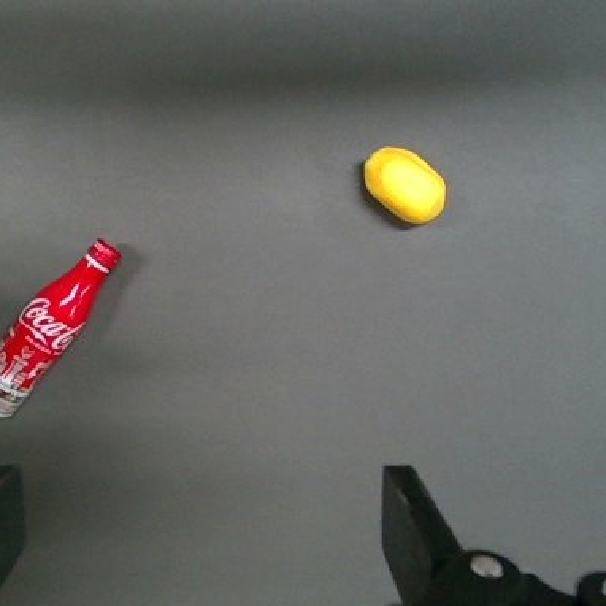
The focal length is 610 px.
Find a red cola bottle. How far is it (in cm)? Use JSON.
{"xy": [45, 329], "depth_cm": 55.8}
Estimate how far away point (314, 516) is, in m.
0.604
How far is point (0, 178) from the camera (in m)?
0.604
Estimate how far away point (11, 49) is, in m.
0.601
